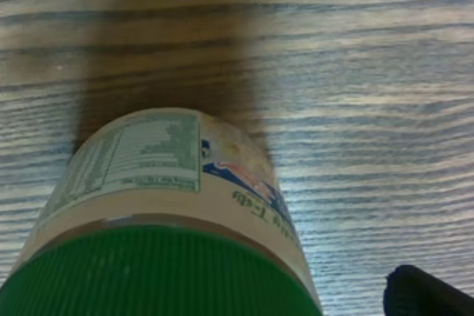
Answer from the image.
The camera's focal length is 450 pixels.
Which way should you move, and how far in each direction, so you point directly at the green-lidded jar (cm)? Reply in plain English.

Translate 0.2 cm left and 2.3 cm up.

